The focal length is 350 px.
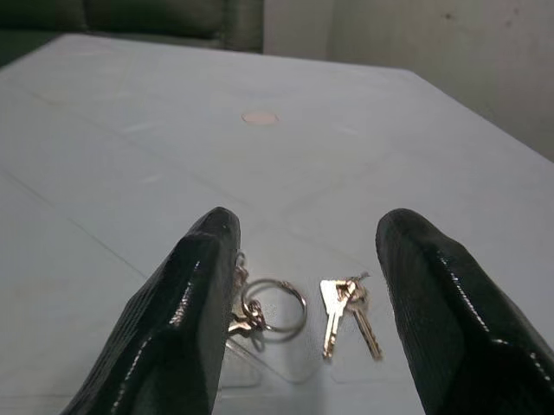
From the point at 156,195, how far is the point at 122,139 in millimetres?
118

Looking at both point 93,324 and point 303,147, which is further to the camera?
point 303,147

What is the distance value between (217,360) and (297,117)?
0.457m

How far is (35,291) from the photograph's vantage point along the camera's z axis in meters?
0.210

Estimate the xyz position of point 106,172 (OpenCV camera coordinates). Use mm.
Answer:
(-154, -26, 326)

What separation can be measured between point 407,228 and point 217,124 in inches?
15.38

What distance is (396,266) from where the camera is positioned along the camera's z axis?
0.091m

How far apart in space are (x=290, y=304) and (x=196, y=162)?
0.196 metres

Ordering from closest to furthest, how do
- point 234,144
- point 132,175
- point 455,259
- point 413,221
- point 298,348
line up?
1. point 455,259
2. point 413,221
3. point 298,348
4. point 132,175
5. point 234,144

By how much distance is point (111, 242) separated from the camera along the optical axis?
0.252m

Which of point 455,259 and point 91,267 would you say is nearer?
point 455,259

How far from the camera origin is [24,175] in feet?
1.006

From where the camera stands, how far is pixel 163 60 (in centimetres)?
85.9

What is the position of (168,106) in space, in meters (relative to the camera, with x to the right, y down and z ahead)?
(-0.142, -0.127, 0.477)

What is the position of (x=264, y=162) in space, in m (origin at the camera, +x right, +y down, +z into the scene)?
(-0.011, -0.042, 0.381)

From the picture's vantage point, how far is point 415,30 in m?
0.977

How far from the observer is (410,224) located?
89 millimetres

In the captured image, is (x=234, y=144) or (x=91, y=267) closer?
(x=91, y=267)

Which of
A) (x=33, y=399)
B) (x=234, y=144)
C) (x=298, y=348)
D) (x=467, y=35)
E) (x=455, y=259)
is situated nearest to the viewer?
(x=455, y=259)

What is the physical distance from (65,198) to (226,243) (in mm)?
258

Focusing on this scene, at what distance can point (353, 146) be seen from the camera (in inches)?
17.40

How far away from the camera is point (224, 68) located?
834 mm

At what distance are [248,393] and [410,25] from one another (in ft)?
3.547
